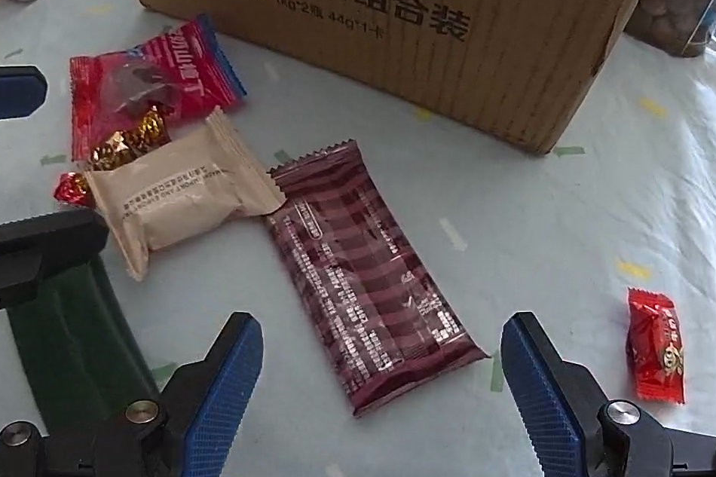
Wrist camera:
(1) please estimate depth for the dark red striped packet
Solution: 0.142 m
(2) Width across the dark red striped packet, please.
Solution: 0.041 m
